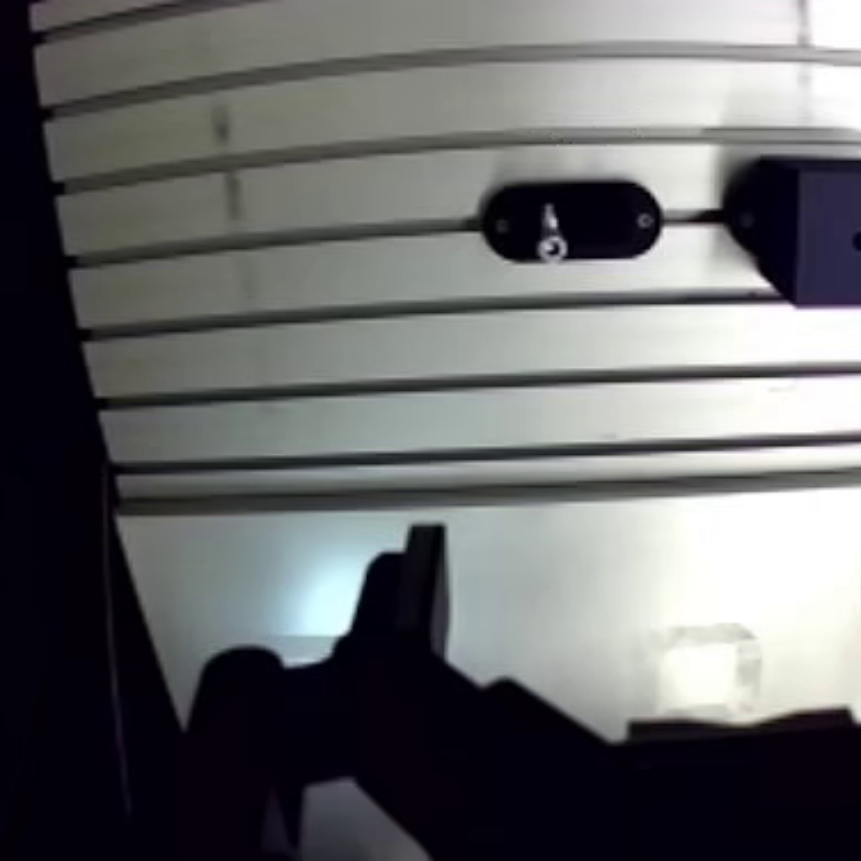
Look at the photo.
Edge to edge, how wide is the black oval holder?
=> 46 mm.
Camera-to-black oval holder range?
=> 490 mm.
Before I go further, how long is the black oval holder?
=> 105 mm.
Can you estimate how far the black oval holder at pixel (566, 225) is from the dark blue cube at pixel (836, 227)?
=> 152 mm.
Which lies at a shorter distance from the camera: the slotted table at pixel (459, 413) or the dark blue cube?
=> The dark blue cube.
